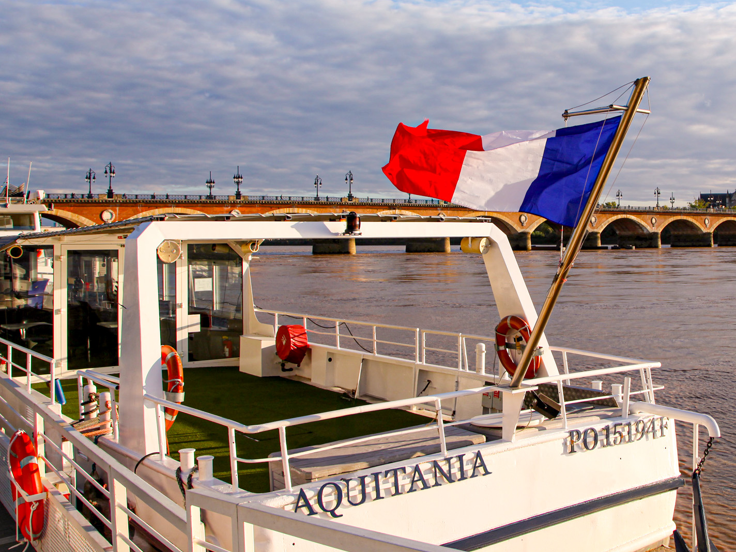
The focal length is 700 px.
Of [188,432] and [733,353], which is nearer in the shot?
[188,432]

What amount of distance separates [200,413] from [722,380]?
1626 centimetres

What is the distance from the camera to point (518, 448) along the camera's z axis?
5.59 meters

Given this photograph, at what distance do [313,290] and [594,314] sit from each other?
789 inches

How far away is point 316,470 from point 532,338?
1842mm

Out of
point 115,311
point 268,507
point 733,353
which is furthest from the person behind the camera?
point 733,353

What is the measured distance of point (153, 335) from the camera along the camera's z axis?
5.91 meters

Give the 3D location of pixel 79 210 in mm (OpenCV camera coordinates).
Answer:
(-25419, -5865, 64613)

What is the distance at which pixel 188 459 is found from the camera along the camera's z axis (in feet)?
13.7

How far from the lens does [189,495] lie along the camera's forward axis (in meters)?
3.25

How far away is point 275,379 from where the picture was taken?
34.8 ft

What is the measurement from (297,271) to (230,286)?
54821mm

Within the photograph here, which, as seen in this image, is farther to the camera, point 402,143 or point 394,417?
point 394,417

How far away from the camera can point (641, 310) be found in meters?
31.1

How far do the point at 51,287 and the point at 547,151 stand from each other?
839 cm

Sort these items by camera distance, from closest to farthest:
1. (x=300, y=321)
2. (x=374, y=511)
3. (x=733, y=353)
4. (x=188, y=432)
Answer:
(x=374, y=511), (x=188, y=432), (x=733, y=353), (x=300, y=321)

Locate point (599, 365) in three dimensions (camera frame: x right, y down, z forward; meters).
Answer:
(6.49, 2.51, 19.32)

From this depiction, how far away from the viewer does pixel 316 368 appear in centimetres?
1033

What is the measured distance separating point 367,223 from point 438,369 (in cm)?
239

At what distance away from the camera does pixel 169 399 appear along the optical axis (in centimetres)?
741

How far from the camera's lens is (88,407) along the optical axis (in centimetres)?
701

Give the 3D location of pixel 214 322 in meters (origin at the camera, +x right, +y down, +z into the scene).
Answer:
(-2.38, 0.73, 11.26)
